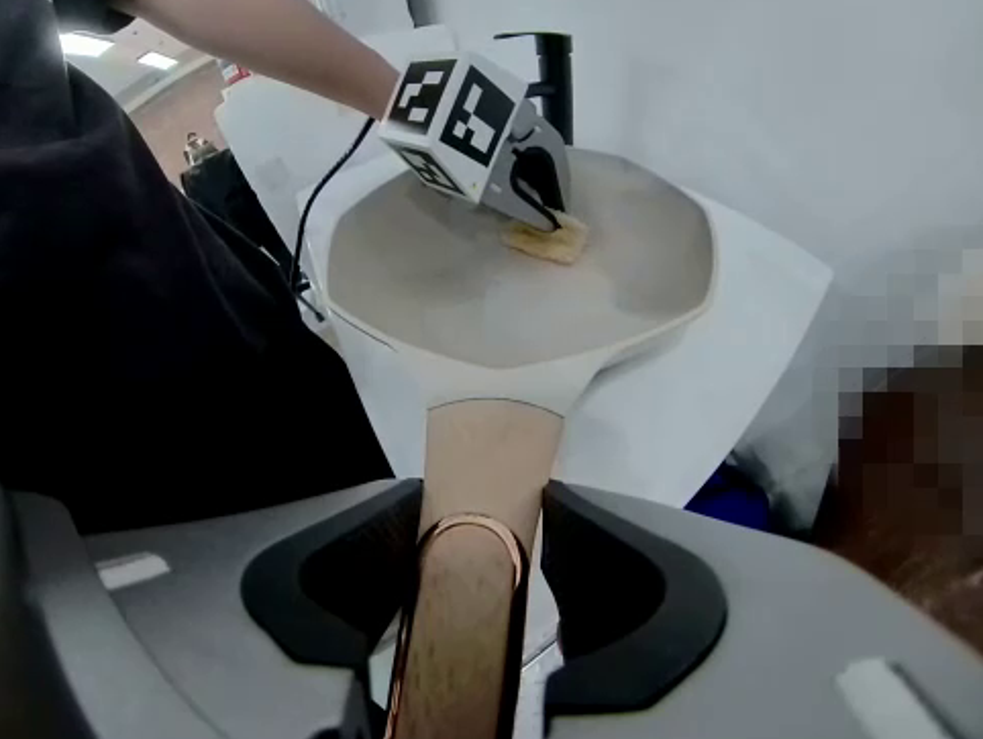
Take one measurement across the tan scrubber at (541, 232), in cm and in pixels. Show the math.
Actual size ≈ 8.4 cm
Edges: (511, 225), (586, 244)
Size in pixels = √((586 − 511)² + (244 − 225)²) = 77 px
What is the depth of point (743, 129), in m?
0.23
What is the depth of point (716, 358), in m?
0.18
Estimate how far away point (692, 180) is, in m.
0.33
